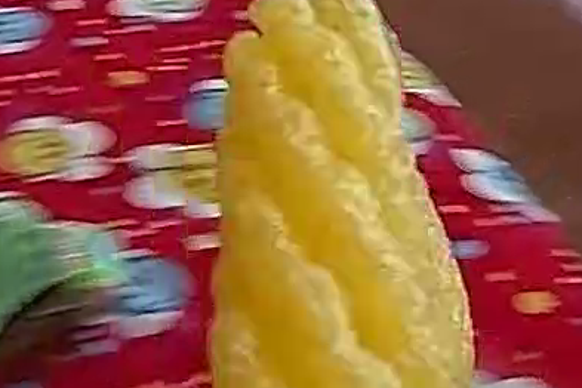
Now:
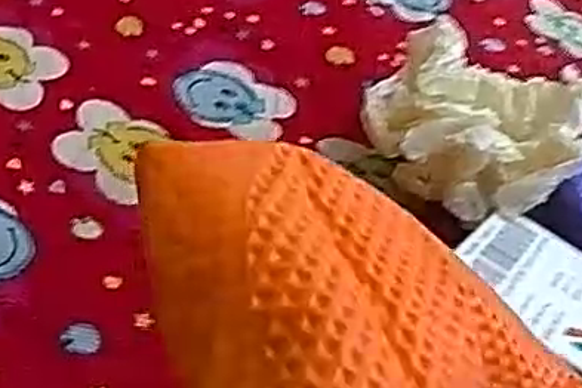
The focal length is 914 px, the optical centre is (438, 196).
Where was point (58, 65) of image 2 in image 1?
out of view
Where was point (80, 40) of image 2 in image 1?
out of view
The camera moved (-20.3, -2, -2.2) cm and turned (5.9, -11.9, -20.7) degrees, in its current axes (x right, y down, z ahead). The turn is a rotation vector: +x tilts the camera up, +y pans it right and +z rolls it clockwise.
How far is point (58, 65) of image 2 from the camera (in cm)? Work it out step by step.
In image 1: out of view, so can't triangulate
Estimated depth: about 26.4 cm
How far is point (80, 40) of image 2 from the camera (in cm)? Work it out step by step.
In image 1: out of view, so can't triangulate
Estimated depth: about 27.5 cm
